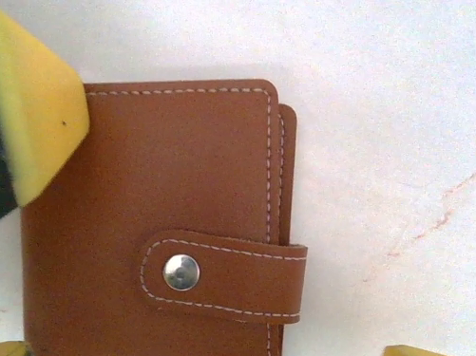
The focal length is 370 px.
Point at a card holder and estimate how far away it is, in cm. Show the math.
Location: (156, 285)
Edges: (23, 271), (305, 265)
Apparent size = √((305 − 23)² + (271 − 265)²) = 282 px
True size ≈ 7.8 cm
Depth = focal length × true size / apparent size = 370 × 7.8 / 282 = 10.2 cm
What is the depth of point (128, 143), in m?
0.10
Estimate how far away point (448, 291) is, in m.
0.12
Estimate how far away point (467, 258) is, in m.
0.12
